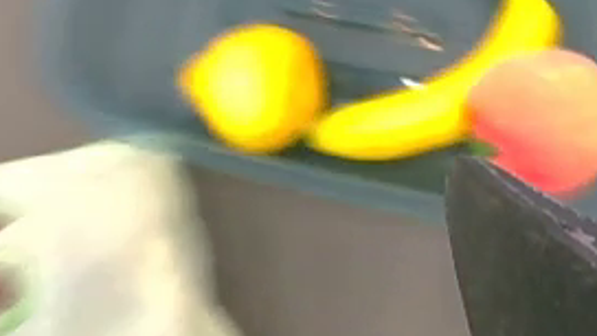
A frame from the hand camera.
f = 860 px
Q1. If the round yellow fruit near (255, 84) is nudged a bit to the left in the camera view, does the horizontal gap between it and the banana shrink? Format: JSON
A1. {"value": "no"}

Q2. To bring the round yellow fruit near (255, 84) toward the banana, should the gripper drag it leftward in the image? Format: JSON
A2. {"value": "no"}

